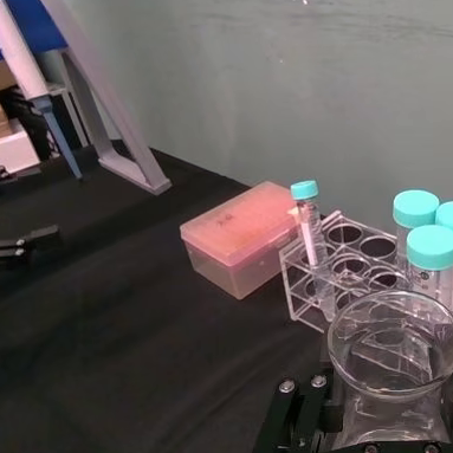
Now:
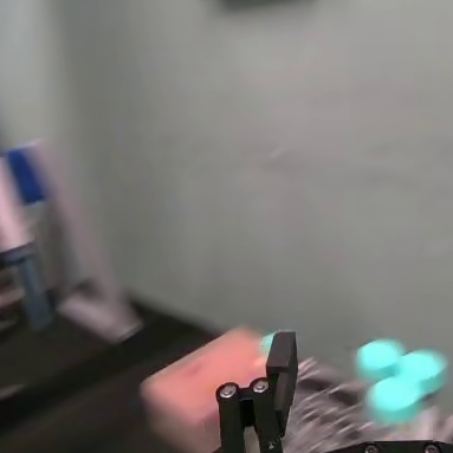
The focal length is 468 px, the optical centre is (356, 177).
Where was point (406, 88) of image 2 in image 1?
out of view
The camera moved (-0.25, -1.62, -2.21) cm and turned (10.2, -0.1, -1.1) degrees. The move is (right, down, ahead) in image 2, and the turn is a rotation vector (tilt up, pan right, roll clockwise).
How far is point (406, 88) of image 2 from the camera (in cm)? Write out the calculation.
In image 1: out of view, so can't triangulate
Depth by eye ≈ 73.9 cm
